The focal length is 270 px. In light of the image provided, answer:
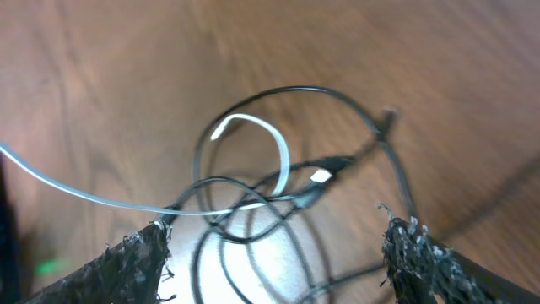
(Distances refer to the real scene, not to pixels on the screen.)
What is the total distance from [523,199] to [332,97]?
0.168 metres

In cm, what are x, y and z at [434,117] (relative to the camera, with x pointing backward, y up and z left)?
(-23.3, 2.8, -14.3)

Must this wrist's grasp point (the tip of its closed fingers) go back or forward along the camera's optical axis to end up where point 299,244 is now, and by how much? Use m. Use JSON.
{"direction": "forward", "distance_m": 0.151}

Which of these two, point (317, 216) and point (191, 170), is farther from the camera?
point (191, 170)

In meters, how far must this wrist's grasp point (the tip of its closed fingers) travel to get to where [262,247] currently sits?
0.171

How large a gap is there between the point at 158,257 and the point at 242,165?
0.656ft

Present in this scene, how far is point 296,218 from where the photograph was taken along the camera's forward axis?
0.252 m

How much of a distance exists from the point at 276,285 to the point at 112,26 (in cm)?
43.3

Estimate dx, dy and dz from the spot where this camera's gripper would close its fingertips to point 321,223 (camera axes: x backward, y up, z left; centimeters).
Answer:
(-14.9, -3.0, -4.9)

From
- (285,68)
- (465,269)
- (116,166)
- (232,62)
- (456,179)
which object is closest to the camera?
(465,269)

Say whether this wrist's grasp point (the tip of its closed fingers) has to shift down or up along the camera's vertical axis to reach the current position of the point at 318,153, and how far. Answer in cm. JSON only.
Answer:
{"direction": "up", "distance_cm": 3.3}

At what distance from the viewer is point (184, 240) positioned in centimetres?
28.7

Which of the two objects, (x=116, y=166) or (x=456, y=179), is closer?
(x=456, y=179)

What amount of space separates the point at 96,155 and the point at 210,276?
0.228 metres

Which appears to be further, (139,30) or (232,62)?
(139,30)

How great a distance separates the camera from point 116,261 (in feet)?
0.227

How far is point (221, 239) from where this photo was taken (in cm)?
27.3

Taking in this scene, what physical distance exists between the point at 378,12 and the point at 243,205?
237 mm

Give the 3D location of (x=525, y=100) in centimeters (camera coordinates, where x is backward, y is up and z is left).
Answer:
(-21.3, 3.9, -20.3)

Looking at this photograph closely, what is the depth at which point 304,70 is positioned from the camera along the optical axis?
286mm

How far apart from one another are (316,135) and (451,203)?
12.4 centimetres

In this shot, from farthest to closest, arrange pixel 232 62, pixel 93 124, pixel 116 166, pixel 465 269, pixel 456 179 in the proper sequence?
pixel 93 124 > pixel 116 166 > pixel 232 62 > pixel 456 179 > pixel 465 269

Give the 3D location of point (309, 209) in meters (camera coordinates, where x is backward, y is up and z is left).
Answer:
(-0.250, -0.054, -0.038)

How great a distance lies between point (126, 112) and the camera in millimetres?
363

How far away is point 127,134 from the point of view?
352 mm

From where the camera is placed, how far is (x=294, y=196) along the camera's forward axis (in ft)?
0.837

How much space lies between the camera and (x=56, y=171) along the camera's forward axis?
385 millimetres
